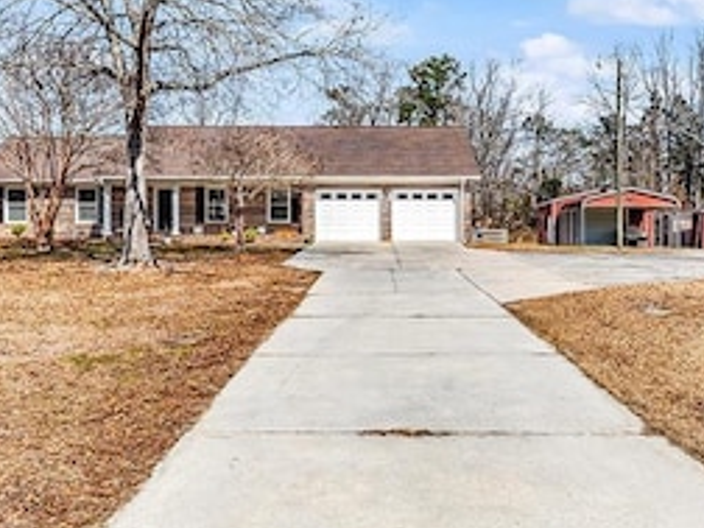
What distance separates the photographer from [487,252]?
80.6 ft

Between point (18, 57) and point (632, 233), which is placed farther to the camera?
point (632, 233)

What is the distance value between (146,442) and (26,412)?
3.92ft

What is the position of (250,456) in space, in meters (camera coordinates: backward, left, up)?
(-4.73, 0.52, -0.98)

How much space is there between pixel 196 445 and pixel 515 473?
174 centimetres

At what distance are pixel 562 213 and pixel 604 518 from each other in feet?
101

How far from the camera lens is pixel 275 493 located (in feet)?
13.5

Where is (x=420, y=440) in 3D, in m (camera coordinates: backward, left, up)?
(-4.99, -0.38, -0.96)

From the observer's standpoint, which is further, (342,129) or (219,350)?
(342,129)

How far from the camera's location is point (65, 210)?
3280cm

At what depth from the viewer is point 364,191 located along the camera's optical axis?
30828 mm

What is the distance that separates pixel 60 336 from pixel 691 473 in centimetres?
667

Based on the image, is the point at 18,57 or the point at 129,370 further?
the point at 18,57

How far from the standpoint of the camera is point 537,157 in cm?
4818

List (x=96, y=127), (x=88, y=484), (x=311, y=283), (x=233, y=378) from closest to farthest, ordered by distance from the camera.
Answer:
(x=88, y=484), (x=233, y=378), (x=311, y=283), (x=96, y=127)

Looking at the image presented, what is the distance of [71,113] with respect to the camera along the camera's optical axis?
2227 cm

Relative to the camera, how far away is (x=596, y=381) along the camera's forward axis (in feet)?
22.0

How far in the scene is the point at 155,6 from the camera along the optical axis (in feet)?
51.8

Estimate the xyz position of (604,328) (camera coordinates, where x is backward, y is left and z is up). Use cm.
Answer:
(-968, -272, -68)

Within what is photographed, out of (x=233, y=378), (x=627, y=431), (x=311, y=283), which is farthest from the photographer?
(x=311, y=283)

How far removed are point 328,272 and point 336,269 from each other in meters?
0.76

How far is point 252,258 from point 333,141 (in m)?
11.9

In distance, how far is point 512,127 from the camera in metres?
47.0
